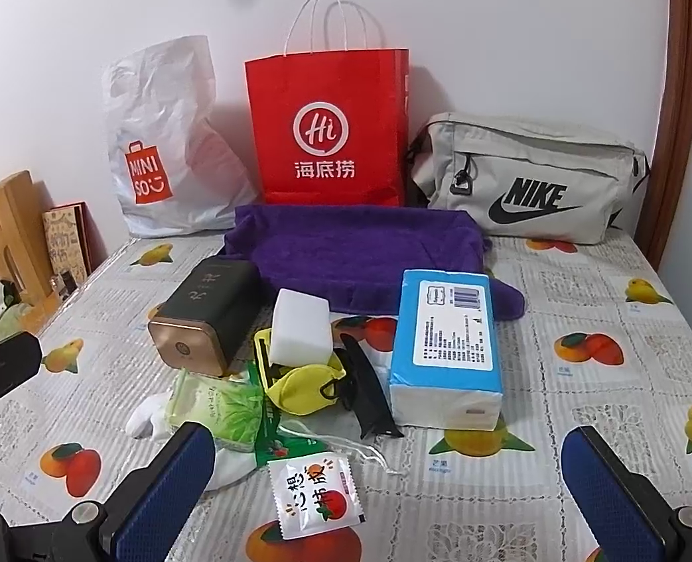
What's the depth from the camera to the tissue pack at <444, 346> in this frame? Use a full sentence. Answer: Looking through the camera, the tissue pack at <444, 346> is about 12.8 inches away.
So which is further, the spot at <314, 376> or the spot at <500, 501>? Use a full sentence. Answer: Of the two, the spot at <314, 376> and the spot at <500, 501>, the farther is the spot at <314, 376>.
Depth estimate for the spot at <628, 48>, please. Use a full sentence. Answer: The image puts the spot at <628, 48> at a depth of 19.8 inches.
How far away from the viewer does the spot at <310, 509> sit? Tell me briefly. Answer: The depth of the spot at <310, 509> is 10.4 inches.
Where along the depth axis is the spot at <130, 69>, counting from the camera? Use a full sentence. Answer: The spot at <130, 69> has a depth from the camera of 19.3 inches.
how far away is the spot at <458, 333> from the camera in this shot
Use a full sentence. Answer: Relative to the camera, the spot at <458, 333> sits at a depth of 13.2 inches.
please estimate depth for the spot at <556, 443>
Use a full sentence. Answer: Along the camera's viewing axis, the spot at <556, 443> is 11.4 inches out.
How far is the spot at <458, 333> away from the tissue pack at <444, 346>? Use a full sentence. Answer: The spot at <458, 333> and the tissue pack at <444, 346> sit about 0.8 inches from each other.
